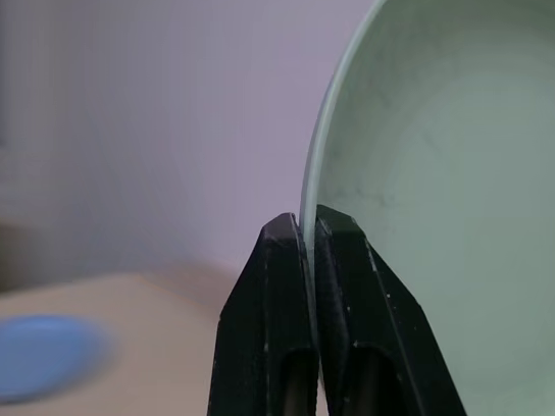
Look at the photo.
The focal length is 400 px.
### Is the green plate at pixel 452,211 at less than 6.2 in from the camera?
Yes

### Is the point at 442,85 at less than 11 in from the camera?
Yes

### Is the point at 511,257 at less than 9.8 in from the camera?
Yes

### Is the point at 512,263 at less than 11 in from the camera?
Yes

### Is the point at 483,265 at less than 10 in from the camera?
Yes

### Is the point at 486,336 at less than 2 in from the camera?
No

